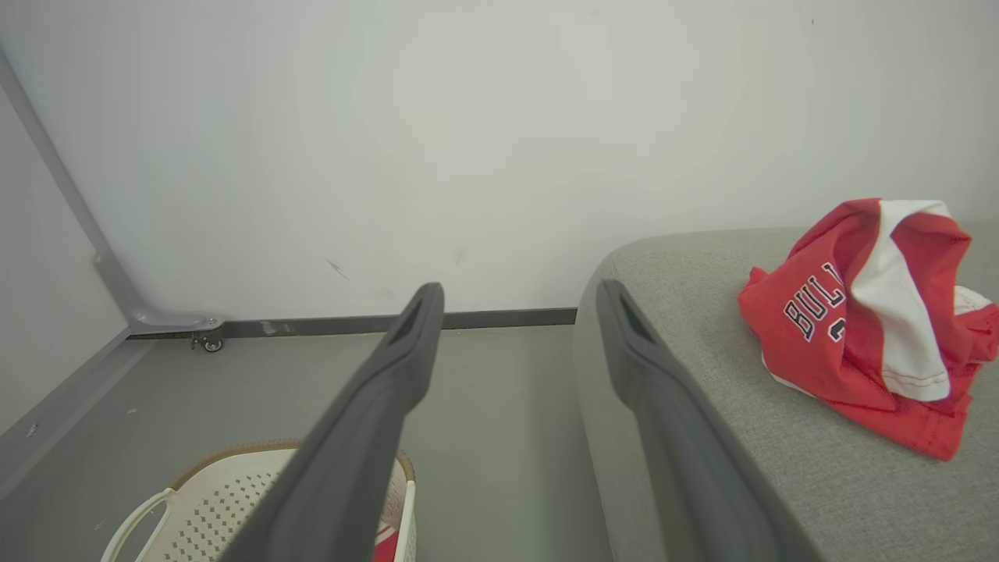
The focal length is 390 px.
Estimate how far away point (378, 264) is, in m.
0.825
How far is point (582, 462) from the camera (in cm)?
61.5
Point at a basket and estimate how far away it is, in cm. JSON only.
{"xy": [213, 498], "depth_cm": 48.4}
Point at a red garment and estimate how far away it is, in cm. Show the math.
Location: (879, 336)
Endpoints: (831, 406), (933, 201)
Span in the image = sqrt((933 - 831)**2 + (406 - 201)**2) = 229 px
Real span ~ 12.9 cm
Depth = focal length * real span / span in the image = 390 * 12.9 / 229 = 22.0 cm
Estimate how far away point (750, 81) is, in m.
0.622
